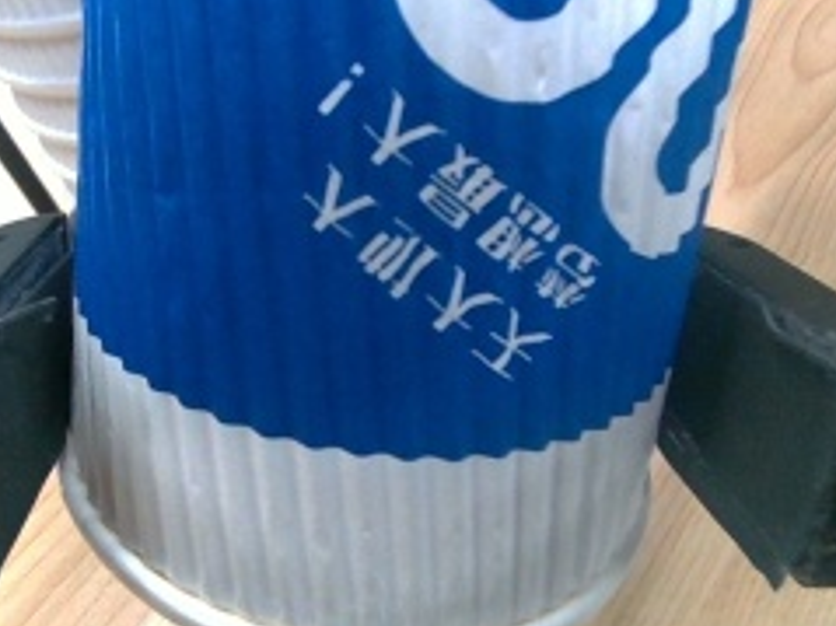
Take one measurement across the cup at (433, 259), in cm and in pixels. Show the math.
Real span ≈ 6.3 cm
Edges: (74, 244), (689, 271)
Apparent span = √((689 − 74)² + (271 − 244)²) = 616 px
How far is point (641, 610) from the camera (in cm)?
15.4
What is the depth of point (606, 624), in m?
0.15
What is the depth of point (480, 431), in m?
0.07
